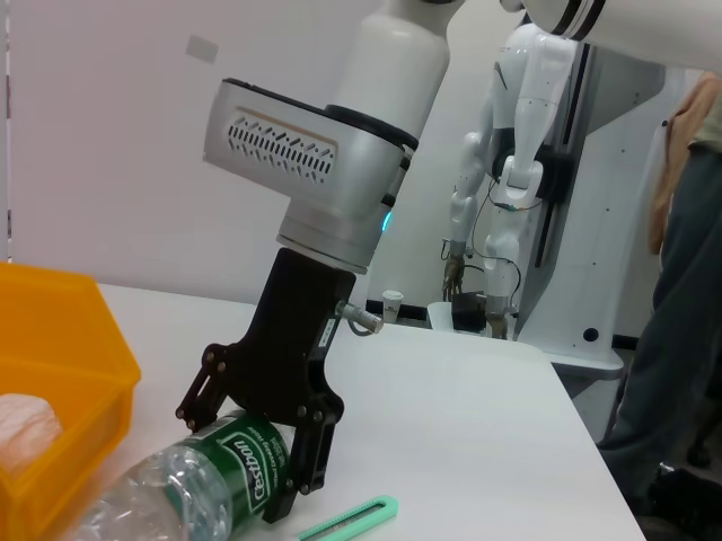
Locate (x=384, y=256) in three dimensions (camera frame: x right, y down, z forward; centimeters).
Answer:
(11.8, -6.2, 264.6)

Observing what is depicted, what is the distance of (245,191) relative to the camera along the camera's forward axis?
0.739 m

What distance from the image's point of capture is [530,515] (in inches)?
17.87

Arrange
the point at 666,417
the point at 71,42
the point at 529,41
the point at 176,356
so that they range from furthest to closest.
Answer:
the point at 529,41, the point at 666,417, the point at 71,42, the point at 176,356

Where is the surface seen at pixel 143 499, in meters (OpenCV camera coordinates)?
(-0.094, 0.102, 0.310)

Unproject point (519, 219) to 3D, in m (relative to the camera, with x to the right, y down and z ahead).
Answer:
(0.427, -0.137, 1.772)

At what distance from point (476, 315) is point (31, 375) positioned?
1688 millimetres

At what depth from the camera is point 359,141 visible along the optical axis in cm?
33.7

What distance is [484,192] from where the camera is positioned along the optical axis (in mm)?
2301

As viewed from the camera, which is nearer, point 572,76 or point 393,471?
point 393,471

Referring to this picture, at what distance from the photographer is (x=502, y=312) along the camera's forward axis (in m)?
1.839

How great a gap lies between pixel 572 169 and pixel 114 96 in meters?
1.430

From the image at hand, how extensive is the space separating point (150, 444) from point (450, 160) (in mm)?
2176

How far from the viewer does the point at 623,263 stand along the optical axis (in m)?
1.906

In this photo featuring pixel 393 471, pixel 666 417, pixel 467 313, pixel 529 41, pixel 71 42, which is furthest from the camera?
pixel 467 313

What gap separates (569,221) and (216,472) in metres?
1.710

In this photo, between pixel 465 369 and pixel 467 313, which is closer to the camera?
pixel 465 369

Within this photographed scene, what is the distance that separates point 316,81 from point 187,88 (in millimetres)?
132

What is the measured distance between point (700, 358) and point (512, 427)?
1026 millimetres

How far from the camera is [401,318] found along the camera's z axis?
9.009ft

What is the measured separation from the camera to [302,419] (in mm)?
378

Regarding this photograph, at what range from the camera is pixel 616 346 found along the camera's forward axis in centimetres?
260.9

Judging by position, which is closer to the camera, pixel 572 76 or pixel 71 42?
pixel 71 42
